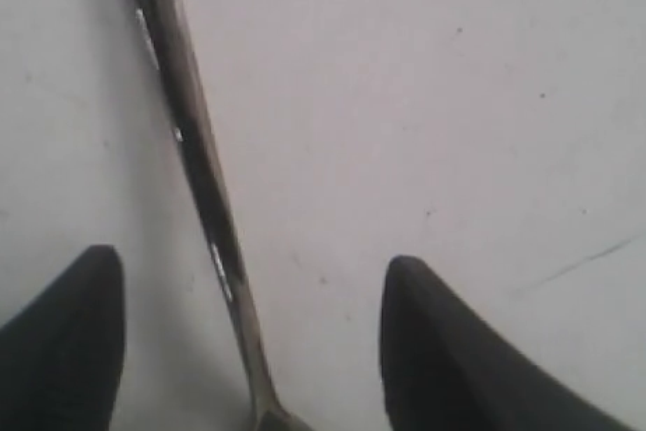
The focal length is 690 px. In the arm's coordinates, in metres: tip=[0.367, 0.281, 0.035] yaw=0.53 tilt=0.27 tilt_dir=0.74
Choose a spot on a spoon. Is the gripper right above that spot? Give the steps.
Spoon: pixel (193, 150)
Spot straight below the gripper: (227, 266)
Error right in the picture ~ -0.007 m
Error up in the picture ~ 0.025 m
Picture right, in the arm's axes = (cos(yaw), sin(yaw)) = (cos(0.53), sin(0.53)) = (0.863, 0.506)
Picture up, in the arm's axes = (-sin(yaw), cos(yaw)) = (-0.506, 0.863)
Move = error right * picture right + error up * picture up = -0.007 * (0.863, 0.506) + 0.025 * (-0.506, 0.863) = (-0.019, 0.018) m
Goal = tip + move = (0.367, 0.281) + (-0.019, 0.018) = (0.348, 0.299) m
Distance to move = sqrt((-0.019)**2 + 0.018**2) = 0.026 m
Lined up (within 0.02 m)? 0.026 >= 0.02, so no
